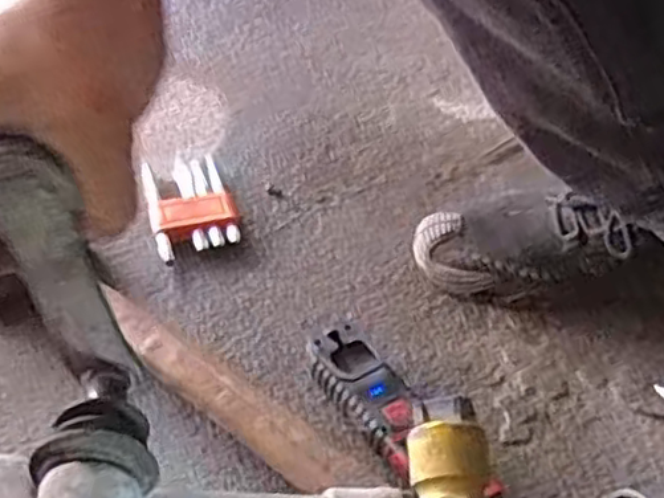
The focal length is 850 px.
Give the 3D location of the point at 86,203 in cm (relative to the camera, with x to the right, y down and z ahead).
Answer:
(-8.4, -1.6, 28.8)

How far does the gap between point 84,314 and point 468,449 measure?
0.488 ft

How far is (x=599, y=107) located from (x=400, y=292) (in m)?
0.223

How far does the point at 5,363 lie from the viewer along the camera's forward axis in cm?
56.9

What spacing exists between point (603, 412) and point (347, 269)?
0.686ft

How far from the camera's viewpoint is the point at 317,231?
2.237 feet

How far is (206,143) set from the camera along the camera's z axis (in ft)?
2.521

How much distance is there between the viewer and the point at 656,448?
52.9 centimetres

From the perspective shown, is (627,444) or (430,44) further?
(430,44)

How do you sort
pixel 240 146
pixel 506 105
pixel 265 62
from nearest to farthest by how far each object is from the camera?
pixel 506 105 → pixel 240 146 → pixel 265 62

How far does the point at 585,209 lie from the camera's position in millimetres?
587

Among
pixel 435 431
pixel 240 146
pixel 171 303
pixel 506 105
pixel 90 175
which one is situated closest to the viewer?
pixel 90 175

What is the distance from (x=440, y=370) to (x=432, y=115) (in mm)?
324

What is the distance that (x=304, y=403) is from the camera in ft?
1.796

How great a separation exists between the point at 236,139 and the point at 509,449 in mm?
389

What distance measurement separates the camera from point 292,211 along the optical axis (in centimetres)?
69.9

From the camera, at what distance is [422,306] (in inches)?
24.42

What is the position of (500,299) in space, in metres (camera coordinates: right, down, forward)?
(0.122, 0.037, 0.619)

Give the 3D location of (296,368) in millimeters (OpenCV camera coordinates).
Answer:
(-24, 81, 569)

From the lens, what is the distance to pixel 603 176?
53.4cm

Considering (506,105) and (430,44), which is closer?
(506,105)

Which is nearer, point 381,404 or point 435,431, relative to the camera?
point 435,431

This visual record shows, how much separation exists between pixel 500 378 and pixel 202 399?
0.199 m
